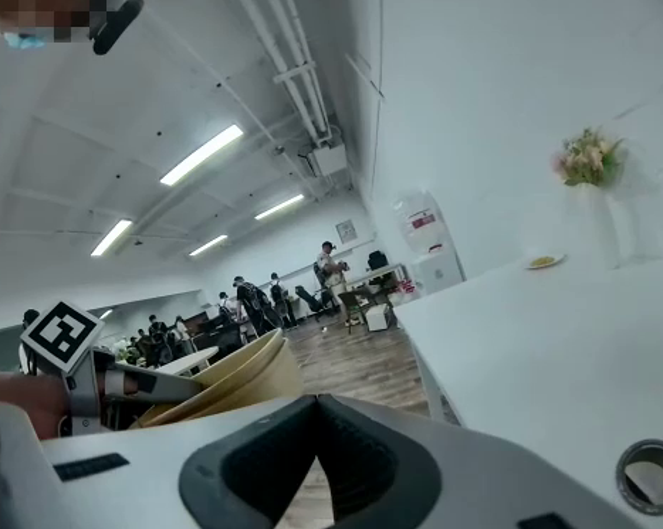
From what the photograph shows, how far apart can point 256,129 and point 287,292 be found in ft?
11.59

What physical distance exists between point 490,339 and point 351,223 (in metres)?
5.11

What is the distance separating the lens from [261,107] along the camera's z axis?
268.7 cm

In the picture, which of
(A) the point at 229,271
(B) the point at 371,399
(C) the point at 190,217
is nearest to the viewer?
(B) the point at 371,399

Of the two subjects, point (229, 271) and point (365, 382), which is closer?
point (365, 382)

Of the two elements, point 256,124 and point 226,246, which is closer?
point 256,124

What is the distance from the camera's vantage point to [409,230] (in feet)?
5.11

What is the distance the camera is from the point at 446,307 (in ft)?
1.98

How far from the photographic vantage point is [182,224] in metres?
4.42

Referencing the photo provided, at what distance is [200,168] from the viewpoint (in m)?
3.11

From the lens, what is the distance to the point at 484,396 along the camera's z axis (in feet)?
0.69

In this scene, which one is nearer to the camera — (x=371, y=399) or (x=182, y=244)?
(x=371, y=399)

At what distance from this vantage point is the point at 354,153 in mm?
3661

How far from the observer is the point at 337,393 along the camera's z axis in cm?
165.4

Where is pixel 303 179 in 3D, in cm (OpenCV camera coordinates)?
(-55.9, -173.6, 426.6)

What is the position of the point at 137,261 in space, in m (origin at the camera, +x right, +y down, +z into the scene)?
(-4.820, -0.193, 4.233)

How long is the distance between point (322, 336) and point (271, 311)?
101.9 centimetres

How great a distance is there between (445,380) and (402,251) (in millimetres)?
3099

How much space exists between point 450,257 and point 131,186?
450.0cm

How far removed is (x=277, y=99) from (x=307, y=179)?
6.123 ft

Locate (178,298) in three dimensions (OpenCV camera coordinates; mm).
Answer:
(-4015, 823, 4838)

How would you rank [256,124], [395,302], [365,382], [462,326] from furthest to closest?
[256,124]
[395,302]
[365,382]
[462,326]

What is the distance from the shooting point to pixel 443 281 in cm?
144.2
